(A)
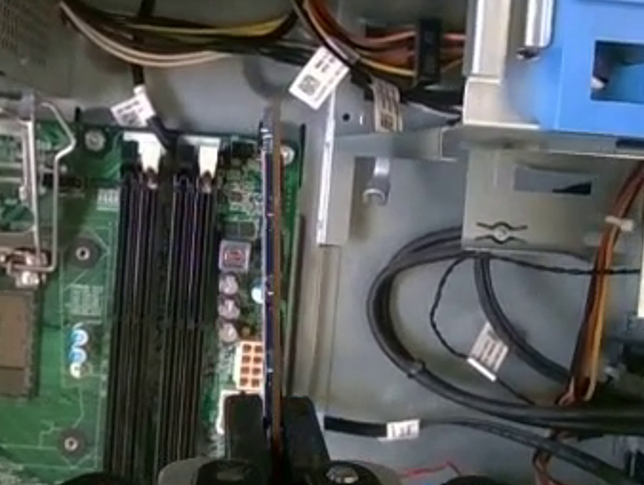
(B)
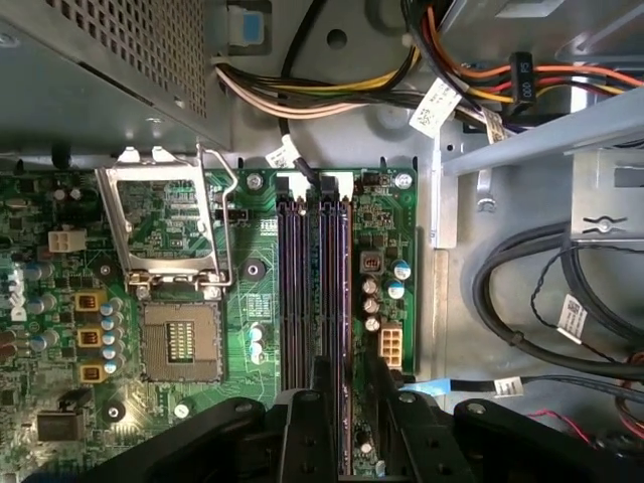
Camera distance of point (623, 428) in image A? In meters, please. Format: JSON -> {"estimate_m": 0.280}
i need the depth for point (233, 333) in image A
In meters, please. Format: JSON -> {"estimate_m": 0.281}
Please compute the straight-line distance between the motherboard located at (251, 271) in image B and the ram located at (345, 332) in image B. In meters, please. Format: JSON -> {"estimate_m": 0.055}
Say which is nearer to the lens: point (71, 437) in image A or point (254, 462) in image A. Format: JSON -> {"estimate": "point (254, 462) in image A"}
